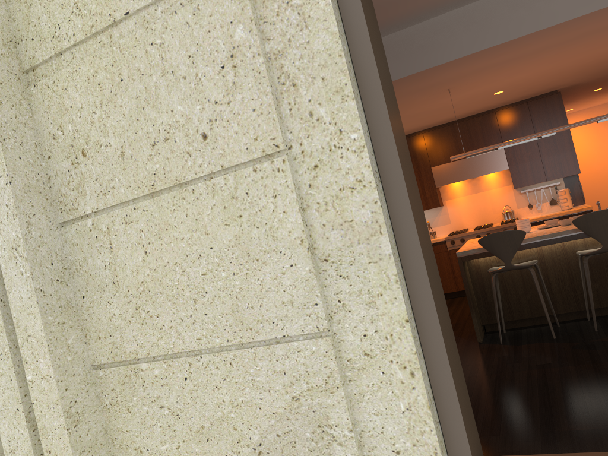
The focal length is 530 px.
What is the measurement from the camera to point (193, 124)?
1.64 m

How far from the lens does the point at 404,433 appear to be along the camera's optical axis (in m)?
1.46

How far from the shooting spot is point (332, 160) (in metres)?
1.48

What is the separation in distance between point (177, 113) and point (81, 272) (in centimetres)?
71

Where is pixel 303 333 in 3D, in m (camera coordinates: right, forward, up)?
(0.00, 1.54, -0.31)

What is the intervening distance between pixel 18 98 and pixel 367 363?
1538 millimetres

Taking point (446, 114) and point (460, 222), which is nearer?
point (446, 114)

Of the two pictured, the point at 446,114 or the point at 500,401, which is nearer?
the point at 500,401

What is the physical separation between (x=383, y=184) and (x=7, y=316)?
1434 millimetres

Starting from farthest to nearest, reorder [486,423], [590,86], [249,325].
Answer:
1. [590,86]
2. [486,423]
3. [249,325]

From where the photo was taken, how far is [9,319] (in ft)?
6.26

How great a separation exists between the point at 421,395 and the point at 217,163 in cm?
89

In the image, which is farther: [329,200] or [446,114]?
[446,114]

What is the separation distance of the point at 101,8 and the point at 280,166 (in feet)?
2.80

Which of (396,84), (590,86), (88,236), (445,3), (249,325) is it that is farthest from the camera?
(590,86)

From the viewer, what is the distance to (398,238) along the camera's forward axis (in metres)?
1.47

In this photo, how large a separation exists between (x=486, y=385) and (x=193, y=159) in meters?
3.23

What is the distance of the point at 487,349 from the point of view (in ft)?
16.0

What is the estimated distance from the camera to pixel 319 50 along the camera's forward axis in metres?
1.47

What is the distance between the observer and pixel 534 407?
11.1 feet

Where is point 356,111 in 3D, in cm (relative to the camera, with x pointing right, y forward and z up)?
(14, 144, 32)

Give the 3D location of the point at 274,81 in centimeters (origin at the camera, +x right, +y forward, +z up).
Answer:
(-9, 154, 43)

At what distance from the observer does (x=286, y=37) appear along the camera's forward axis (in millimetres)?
1507
